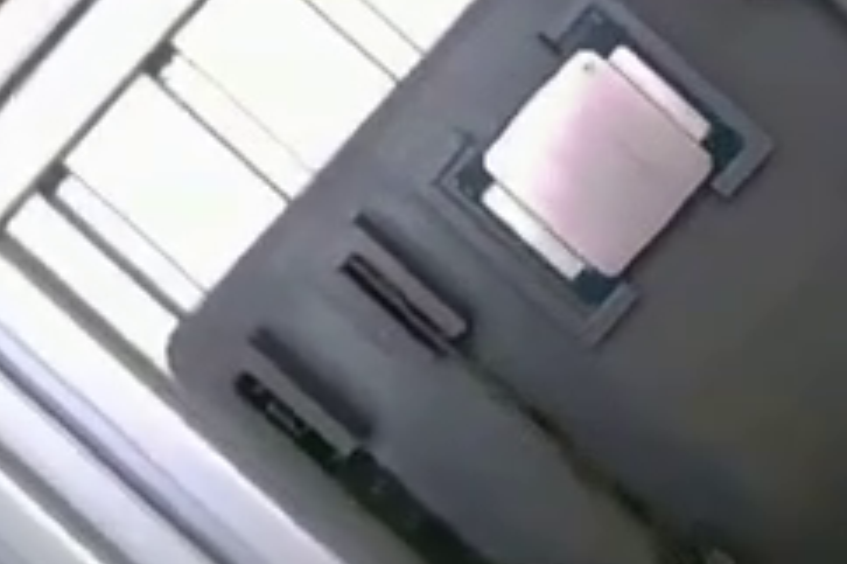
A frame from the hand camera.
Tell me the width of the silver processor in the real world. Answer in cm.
5.1 cm

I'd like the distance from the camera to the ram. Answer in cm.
33.2 cm

